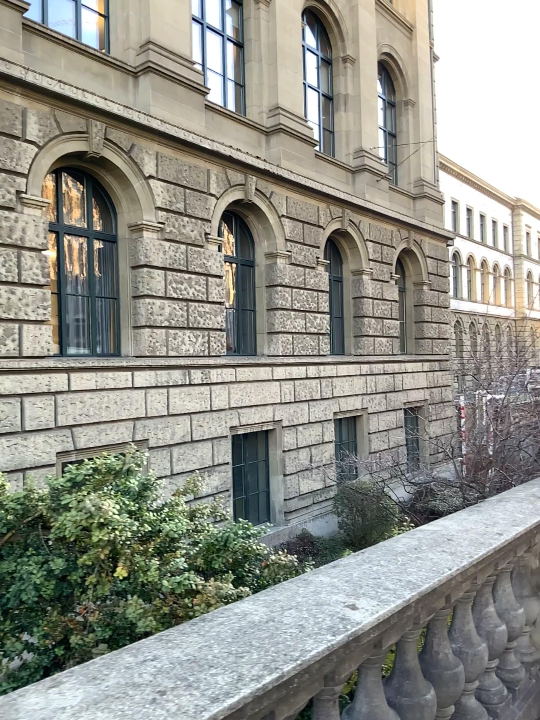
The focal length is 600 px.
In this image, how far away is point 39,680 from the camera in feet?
3.94

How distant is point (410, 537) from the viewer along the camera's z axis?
2242 millimetres

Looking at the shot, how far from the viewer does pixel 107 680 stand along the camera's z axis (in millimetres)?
1145

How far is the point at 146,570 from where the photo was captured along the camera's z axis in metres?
2.29

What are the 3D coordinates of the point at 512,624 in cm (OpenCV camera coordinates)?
(119, 133, 292)

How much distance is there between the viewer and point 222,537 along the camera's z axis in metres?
2.52

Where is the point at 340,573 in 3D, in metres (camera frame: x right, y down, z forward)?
(0.22, 0.68, 1.82)

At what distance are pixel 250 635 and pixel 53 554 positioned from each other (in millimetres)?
1339

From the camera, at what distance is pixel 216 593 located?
2145 millimetres

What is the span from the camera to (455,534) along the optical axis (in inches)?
89.4

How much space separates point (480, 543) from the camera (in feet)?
7.15

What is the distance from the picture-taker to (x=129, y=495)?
2.55m

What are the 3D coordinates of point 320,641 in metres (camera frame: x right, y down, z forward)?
(0.12, 0.66, 1.36)

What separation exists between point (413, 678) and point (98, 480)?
1.38 metres
